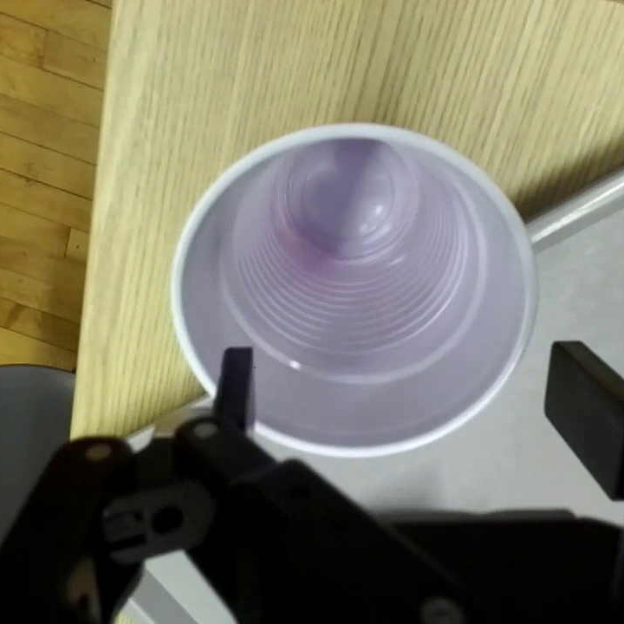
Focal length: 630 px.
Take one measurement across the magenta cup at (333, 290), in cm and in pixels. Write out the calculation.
Actual size ≈ 9.2 cm
Endpoints: (172, 290), (536, 290)
Size in pixels = 536 − 172 = 364 px
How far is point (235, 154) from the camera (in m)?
0.27
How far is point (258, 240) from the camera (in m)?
0.23
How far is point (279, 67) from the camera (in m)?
0.25
